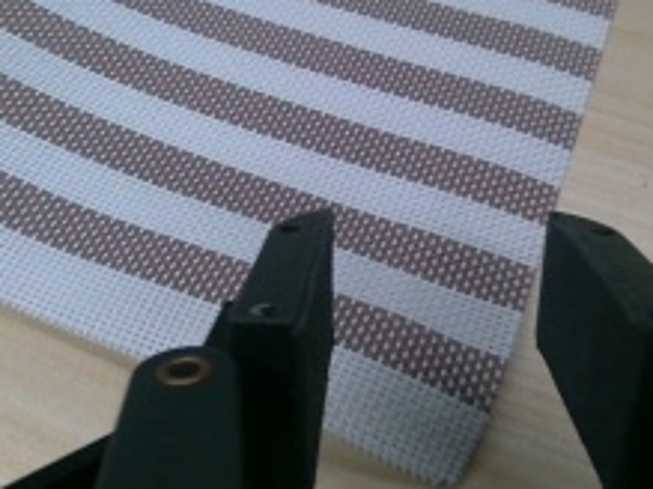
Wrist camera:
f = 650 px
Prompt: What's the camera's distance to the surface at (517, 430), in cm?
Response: It's roughly 12.7 cm from the lens.

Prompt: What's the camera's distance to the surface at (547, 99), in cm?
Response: It's roughly 16.0 cm from the lens.

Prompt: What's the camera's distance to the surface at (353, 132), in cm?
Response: It's roughly 16.1 cm from the lens.

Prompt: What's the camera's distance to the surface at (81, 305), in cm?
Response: It's roughly 14.7 cm from the lens.

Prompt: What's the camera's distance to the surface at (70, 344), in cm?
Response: It's roughly 14.4 cm from the lens.

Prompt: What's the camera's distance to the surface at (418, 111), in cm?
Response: It's roughly 16.2 cm from the lens.

